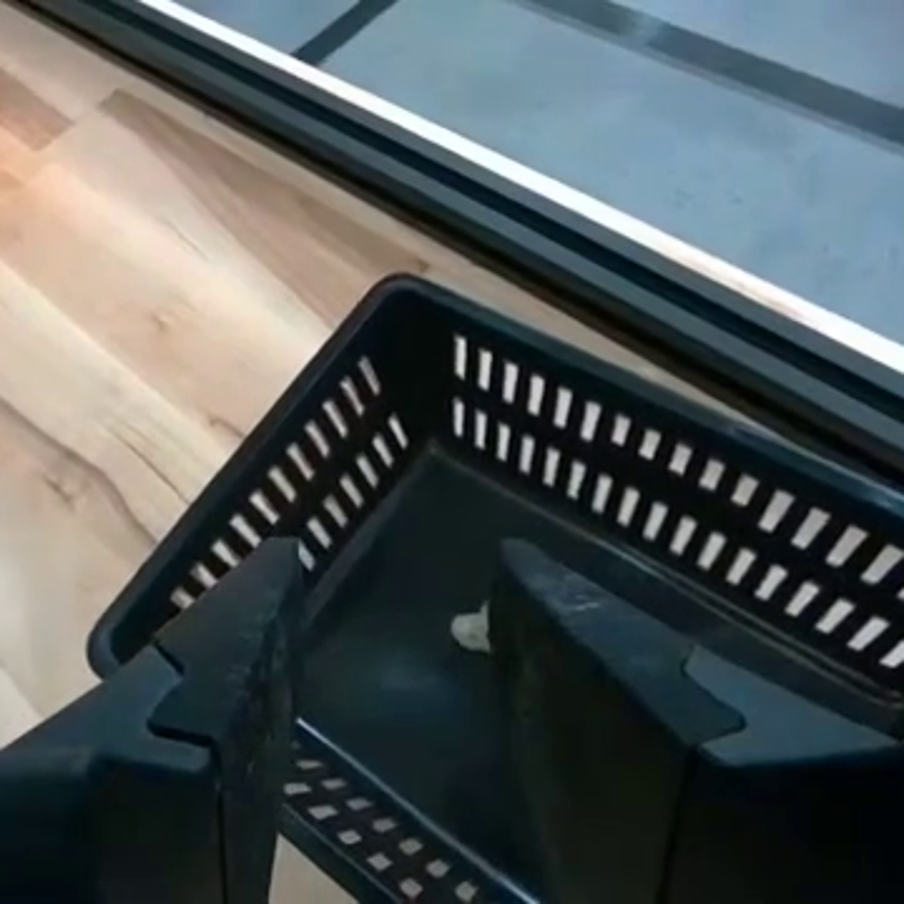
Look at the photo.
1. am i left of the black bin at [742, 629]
Yep
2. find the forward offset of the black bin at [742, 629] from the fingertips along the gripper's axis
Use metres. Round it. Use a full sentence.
Only counting the approach direction, the black bin at [742, 629] is forward of the fingertip plane by 0.07 m.
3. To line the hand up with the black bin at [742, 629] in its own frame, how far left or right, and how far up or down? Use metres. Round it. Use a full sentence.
The sideways and vertical offset from the gripper's axis to the black bin at [742, 629] is 0.08 m to the right and 0.05 m down.
